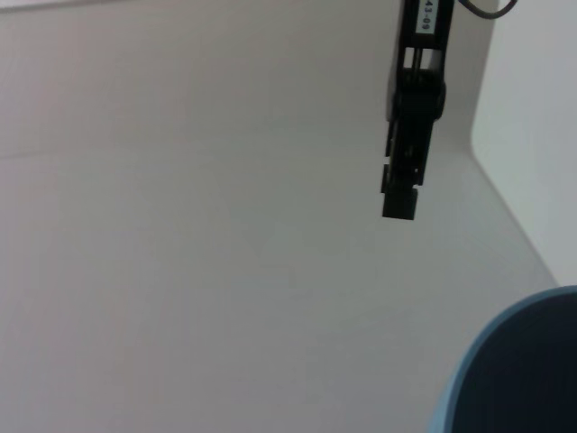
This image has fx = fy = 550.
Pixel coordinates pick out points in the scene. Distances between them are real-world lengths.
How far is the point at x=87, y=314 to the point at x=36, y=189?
22.3 cm.
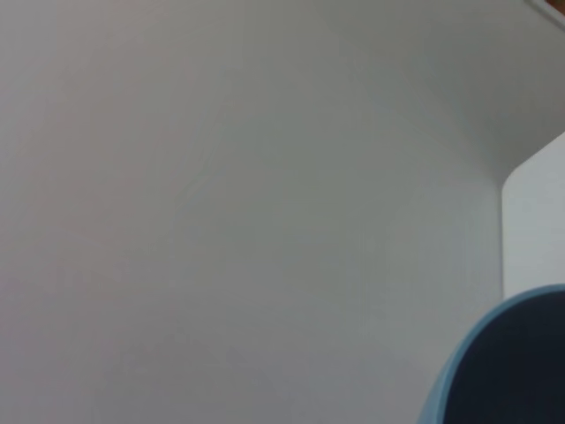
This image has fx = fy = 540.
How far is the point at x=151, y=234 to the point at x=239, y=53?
24.8 cm.
